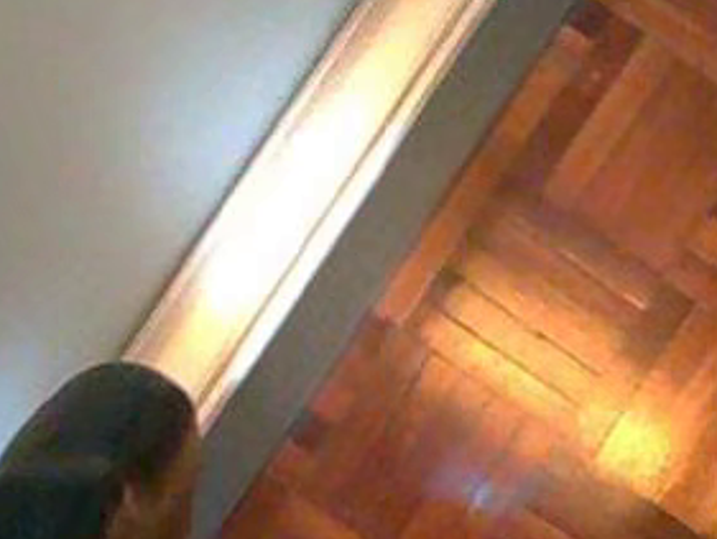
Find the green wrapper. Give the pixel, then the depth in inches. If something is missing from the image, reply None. None
Point to the parquet floor, then give the depth in inches. If something is missing from the image, reply None. (692, 195), 26.7 inches
Say whether the spot at (534, 399) is located less than 11 inches from the camera that shot this. (yes/no) no
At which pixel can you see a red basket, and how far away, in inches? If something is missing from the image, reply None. None
